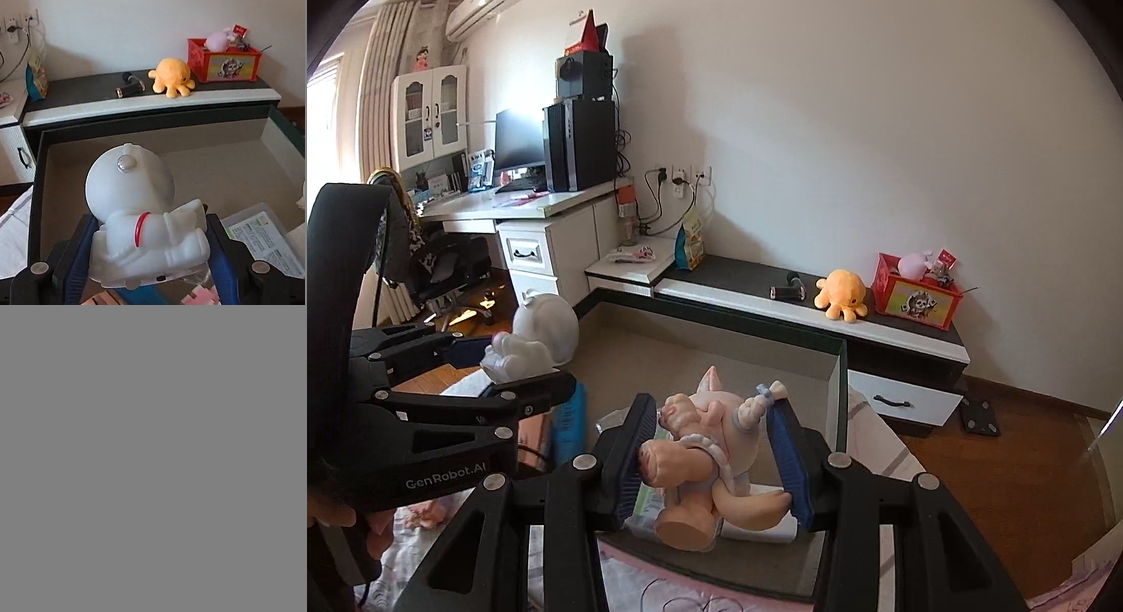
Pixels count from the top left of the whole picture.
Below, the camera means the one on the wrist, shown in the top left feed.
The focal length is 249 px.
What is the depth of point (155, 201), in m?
0.103
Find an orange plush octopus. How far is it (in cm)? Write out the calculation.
Position in the image: (171, 78)
Opposite edges: (152, 85), (190, 72)
Size in pixels = √((190 - 152)² + (85 - 72)²) = 40 px
Real size ≈ 17.6 cm
Distance = focal length · real size / size in pixels = 249 · 17.6 / 40 = 109.6 cm
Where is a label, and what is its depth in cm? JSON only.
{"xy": [266, 245], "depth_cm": 17.6}
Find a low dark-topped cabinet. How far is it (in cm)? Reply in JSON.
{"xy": [153, 92], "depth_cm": 105.4}
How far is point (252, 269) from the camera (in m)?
0.073
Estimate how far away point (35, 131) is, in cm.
94.0
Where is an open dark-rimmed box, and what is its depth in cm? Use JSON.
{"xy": [153, 141], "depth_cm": 28.4}
